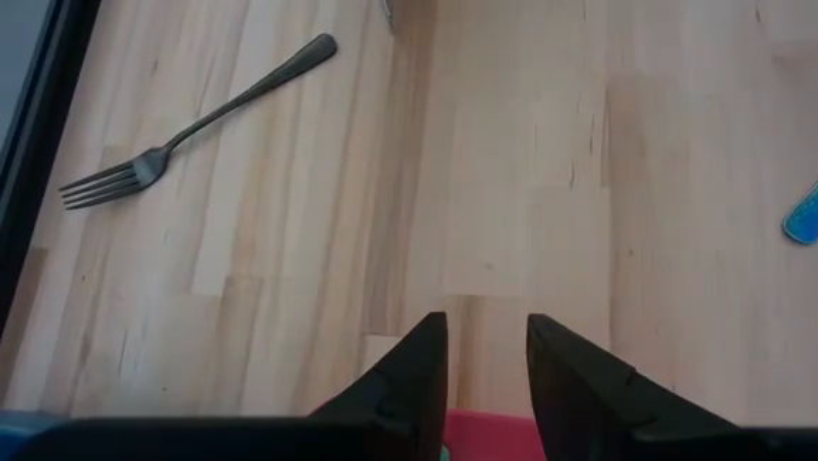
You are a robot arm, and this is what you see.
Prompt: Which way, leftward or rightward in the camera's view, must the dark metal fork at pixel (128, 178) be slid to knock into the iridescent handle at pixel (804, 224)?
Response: rightward

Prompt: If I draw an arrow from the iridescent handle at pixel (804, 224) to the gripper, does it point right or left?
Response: left

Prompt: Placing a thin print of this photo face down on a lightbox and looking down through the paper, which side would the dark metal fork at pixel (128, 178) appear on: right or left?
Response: right

